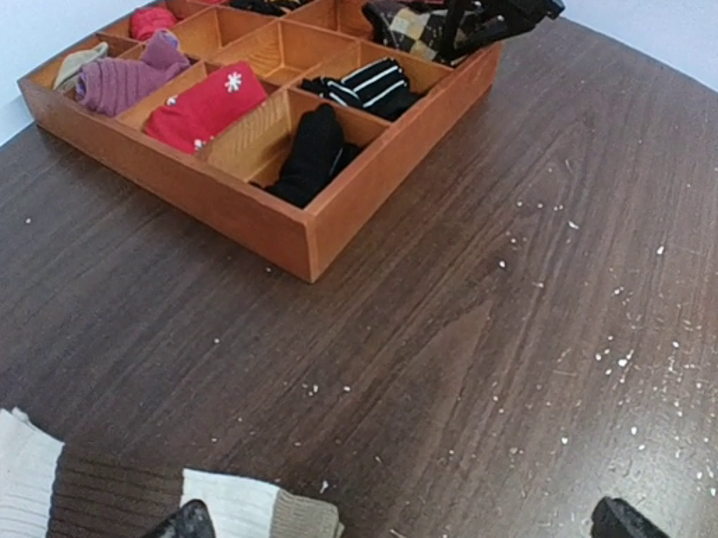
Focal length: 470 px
(1) Is the dark wood-grain table at (569, 361) less than 10 cm out from the lens?
Solution: No
(2) How far is the dark wood-grain table at (569, 361) from the striped socks at (25, 515)? Tell me briefly.
Solution: Roughly 28.8 cm in a straight line.
(3) Is it the point at (579, 346) or the striped socks at (25, 515) that's closer to the camera? Tell me briefly.
Solution: That would be the striped socks at (25, 515).
(4) Can you measure the tray at (290, 236) to the point at (608, 349)? Tell me briefly.
Solution: 18.2 cm
